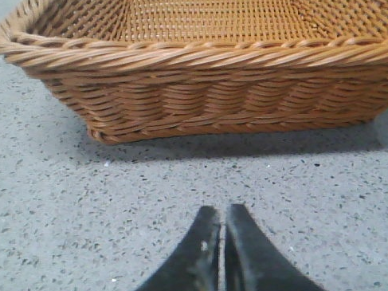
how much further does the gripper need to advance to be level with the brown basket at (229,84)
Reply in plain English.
Approximately 0.091 m.
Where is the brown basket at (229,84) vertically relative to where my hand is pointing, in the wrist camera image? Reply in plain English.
I'd say 0.030 m up.
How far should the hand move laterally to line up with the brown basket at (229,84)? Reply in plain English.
Maybe 0.006 m right.
